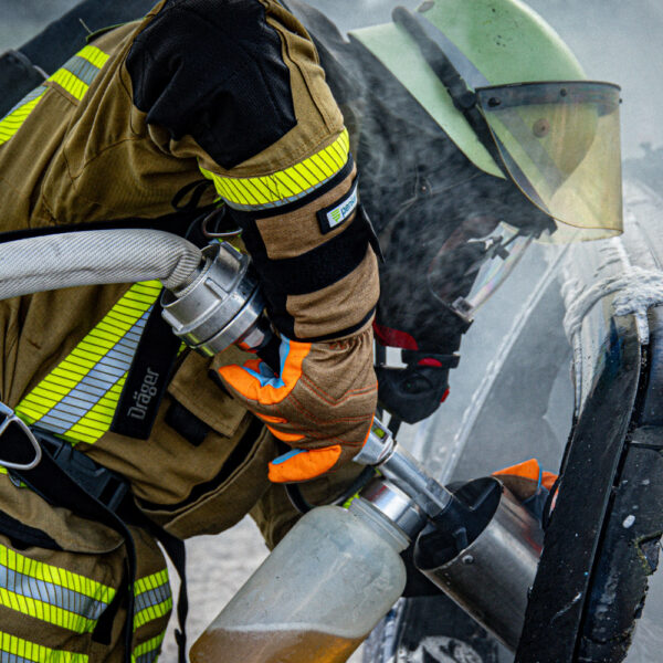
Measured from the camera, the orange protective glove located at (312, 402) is 32 inches away.
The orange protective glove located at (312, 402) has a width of 5 inches.
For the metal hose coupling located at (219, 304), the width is 4 inches.
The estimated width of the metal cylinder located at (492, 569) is 4 inches.
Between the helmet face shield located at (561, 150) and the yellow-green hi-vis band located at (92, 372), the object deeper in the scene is the helmet face shield.
